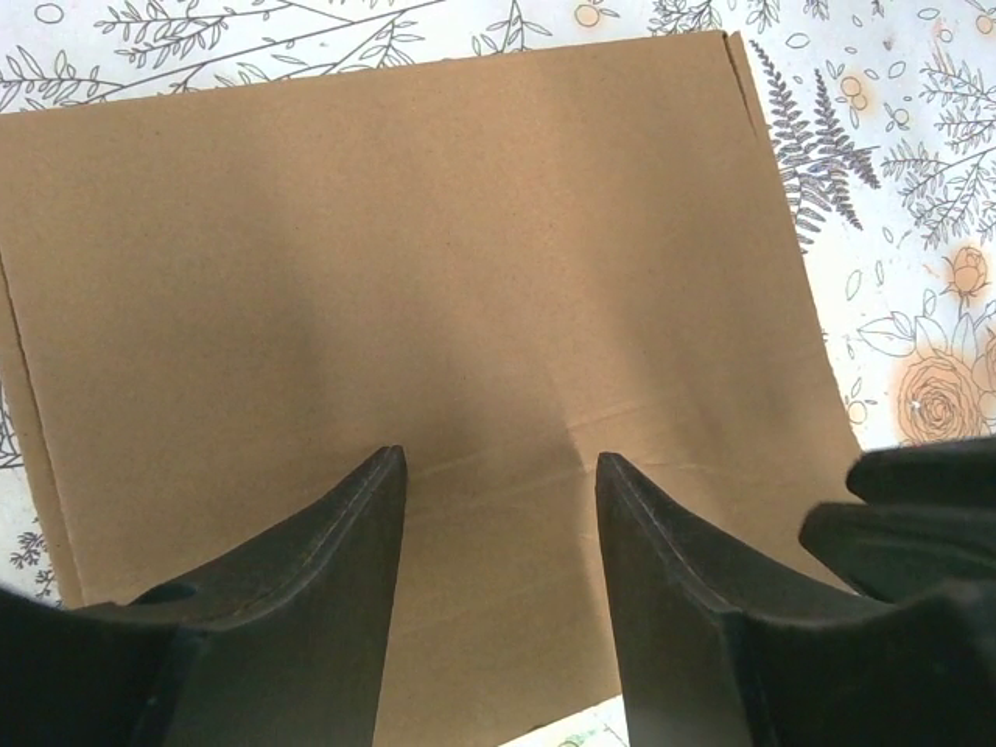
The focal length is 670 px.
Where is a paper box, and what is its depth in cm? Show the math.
Pixel: (448, 257)
Edges: (32, 484), (804, 282)
Apparent size = √((804 − 32)² + (484 − 282)²) = 798 px
True size ≈ 19.5 cm
Depth = focal length × true size ÷ apparent size = 670 × 19.5 ÷ 798 = 16.4 cm
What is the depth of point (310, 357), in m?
0.15
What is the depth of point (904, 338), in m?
0.24
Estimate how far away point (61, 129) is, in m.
0.14
